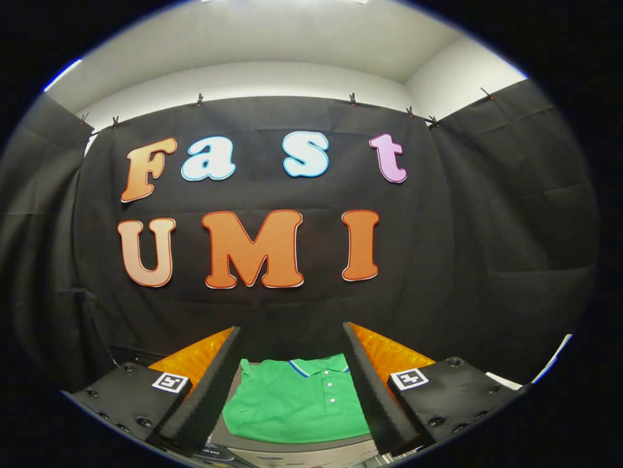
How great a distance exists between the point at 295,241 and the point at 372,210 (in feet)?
1.172

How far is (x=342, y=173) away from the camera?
84.2cm

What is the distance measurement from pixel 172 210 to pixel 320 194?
0.604 m

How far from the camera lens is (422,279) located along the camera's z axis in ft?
2.899

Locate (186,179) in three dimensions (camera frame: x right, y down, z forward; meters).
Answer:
(-0.501, -0.261, 0.712)

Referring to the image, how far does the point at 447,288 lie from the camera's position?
3.000 feet

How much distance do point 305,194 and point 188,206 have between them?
0.468 m

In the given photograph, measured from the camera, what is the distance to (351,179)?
847mm

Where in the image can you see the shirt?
[297,406]

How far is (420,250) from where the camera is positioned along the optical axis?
2.927ft

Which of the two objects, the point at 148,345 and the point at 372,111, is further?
the point at 372,111

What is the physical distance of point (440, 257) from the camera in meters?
0.915

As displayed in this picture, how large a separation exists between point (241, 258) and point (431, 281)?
0.896 m

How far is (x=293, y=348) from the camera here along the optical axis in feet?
2.492

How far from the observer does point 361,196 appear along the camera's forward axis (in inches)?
33.54

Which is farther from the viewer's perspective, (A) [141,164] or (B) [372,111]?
(B) [372,111]

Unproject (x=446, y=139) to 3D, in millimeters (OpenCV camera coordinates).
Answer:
(840, -655, 935)
